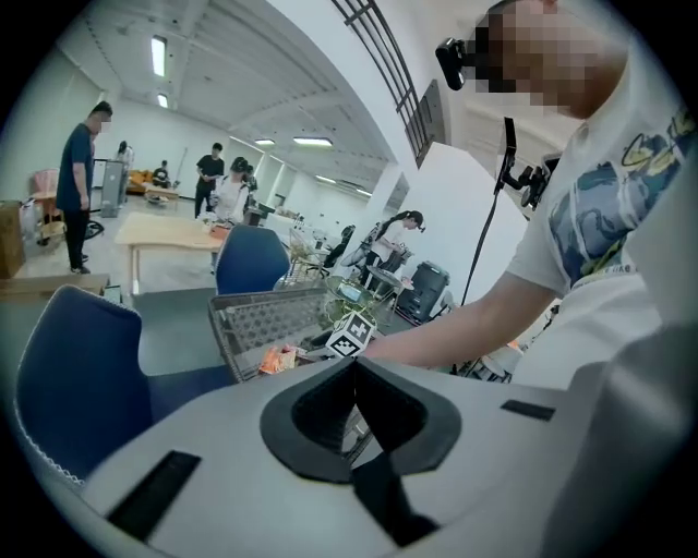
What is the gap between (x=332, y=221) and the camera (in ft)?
19.907

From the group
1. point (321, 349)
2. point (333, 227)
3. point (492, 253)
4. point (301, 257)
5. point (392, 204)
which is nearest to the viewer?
point (321, 349)

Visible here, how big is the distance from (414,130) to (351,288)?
3.775 m

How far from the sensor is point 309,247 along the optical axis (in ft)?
5.799

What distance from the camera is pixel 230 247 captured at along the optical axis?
0.693 m

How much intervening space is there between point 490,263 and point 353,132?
3496mm

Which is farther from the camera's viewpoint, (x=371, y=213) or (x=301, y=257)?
(x=371, y=213)

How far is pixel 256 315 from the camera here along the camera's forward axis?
0.532 meters

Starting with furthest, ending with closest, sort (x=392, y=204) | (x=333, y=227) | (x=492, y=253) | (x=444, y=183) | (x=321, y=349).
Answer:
(x=333, y=227), (x=392, y=204), (x=444, y=183), (x=492, y=253), (x=321, y=349)

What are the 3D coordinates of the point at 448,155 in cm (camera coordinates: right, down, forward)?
(209.1, -260.4, 275.2)

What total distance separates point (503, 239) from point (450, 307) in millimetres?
1675

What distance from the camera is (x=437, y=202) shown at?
115.90 inches

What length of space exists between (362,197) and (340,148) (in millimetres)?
2340

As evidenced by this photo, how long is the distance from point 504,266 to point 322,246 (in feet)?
10.795

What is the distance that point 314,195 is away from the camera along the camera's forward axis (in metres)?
6.140

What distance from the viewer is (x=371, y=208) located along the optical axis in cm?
283.4

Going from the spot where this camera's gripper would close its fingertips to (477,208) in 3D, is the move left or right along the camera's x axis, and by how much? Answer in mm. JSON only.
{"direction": "right", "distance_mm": 2410}

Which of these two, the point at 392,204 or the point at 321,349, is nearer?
the point at 321,349

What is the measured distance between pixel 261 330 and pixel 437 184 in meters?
3.827

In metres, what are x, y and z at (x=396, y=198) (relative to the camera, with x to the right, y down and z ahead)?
(1.248, -2.147, 4.227)

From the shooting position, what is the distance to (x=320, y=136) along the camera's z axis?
301.8 cm

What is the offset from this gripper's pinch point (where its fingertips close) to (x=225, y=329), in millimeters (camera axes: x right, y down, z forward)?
(-382, 106, 296)

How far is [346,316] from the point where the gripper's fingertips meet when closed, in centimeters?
27.9

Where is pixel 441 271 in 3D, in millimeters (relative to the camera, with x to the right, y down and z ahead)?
(1459, -70, 2481)

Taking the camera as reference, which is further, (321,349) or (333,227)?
(333,227)

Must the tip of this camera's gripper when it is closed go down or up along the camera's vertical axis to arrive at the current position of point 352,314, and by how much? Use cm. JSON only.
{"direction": "down", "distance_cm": 3.3}

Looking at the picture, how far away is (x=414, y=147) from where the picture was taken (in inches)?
113.30
